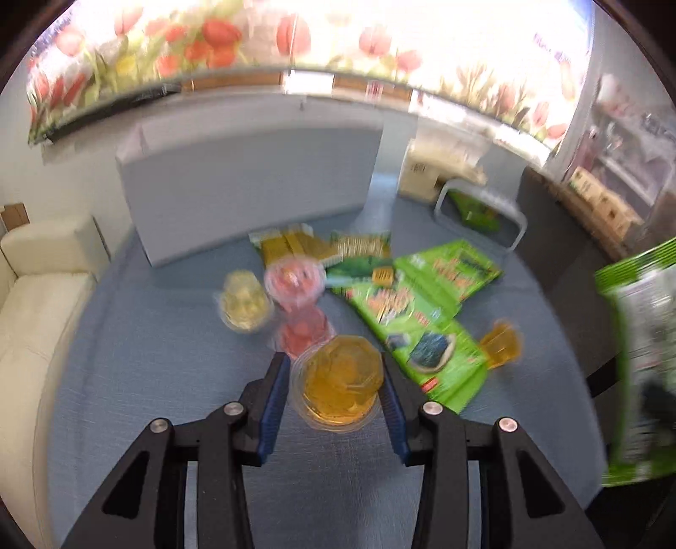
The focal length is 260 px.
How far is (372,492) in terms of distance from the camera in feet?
0.409

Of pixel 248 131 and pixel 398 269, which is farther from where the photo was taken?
pixel 398 269

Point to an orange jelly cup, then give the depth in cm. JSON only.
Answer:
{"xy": [340, 387], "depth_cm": 9.6}

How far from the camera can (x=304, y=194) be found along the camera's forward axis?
10.96 inches

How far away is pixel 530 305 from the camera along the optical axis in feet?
0.855

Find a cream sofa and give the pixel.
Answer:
(38,317)

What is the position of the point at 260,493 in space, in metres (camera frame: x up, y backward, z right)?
(-0.120, -0.116, -0.044)

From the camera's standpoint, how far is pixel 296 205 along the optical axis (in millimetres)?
282

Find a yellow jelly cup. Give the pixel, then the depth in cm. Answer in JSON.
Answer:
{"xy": [245, 302], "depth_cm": 18.8}

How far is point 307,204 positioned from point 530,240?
0.860 m

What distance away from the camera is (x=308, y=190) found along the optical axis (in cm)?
27.7

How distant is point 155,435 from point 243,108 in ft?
1.421

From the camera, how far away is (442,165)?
337mm

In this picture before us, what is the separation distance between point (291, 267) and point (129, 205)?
0.159m

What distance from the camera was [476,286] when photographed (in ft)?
0.763

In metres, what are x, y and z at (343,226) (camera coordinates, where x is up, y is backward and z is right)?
(0.077, -0.302, 0.011)

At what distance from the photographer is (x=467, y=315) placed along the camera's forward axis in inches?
9.22

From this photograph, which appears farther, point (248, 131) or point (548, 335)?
point (548, 335)

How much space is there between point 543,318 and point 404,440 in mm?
305

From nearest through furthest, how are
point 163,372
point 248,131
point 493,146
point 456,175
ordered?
point 163,372, point 248,131, point 456,175, point 493,146
